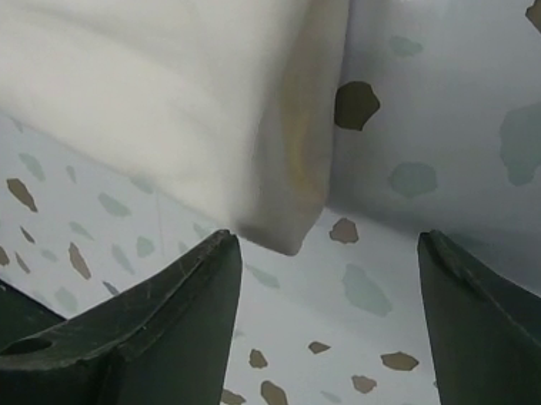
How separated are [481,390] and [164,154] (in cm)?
10.2

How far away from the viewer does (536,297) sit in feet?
0.302

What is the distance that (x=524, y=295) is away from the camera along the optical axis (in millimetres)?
92

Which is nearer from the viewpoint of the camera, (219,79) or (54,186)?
(219,79)

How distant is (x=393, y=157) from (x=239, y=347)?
12.3cm

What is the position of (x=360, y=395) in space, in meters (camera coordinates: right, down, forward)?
(0.033, 0.071, 0.207)

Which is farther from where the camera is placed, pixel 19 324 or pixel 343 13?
pixel 19 324

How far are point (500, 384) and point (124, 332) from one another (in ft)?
0.174

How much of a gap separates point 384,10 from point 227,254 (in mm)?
67

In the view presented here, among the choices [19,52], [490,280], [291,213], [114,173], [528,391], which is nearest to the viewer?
[528,391]

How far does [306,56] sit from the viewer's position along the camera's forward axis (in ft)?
0.413

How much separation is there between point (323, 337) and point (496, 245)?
0.081m

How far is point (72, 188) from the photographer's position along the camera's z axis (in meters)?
0.244

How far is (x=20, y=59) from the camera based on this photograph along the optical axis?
17.9 centimetres

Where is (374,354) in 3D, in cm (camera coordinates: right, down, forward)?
(3.6, 5.1, 19.0)

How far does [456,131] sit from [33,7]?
12.3 cm

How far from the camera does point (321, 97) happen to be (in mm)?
136

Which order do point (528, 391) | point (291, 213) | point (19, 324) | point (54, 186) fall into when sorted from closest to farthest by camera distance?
point (528, 391) → point (291, 213) → point (54, 186) → point (19, 324)

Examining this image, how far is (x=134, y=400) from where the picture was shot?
0.075 metres

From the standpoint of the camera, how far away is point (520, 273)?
14.1cm

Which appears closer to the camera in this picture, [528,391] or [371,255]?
[528,391]

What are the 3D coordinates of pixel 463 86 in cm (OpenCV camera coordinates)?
(4.4, -2.7, 12.4)

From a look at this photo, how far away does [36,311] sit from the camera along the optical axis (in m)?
0.328
